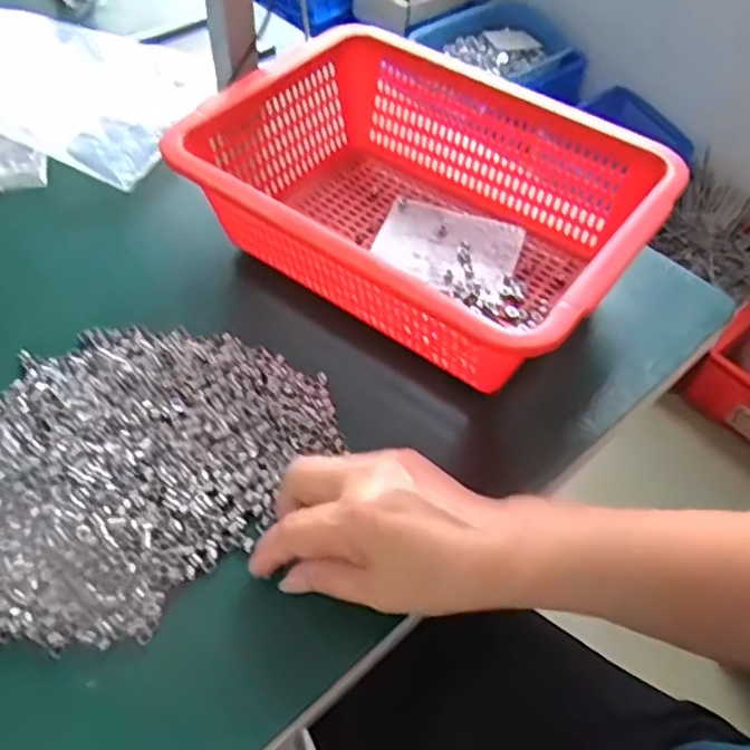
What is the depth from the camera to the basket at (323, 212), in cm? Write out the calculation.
Edges: (228, 87), (598, 306)
Actual size across the view ≈ 31.3 cm
Size in pixels = √((598 − 228)² + (306 − 87)²) = 430 px
Focal length ≈ 720 px
Depth = focal length × actual size / size in pixels = 720 × 31.3 / 430 = 52.4 cm
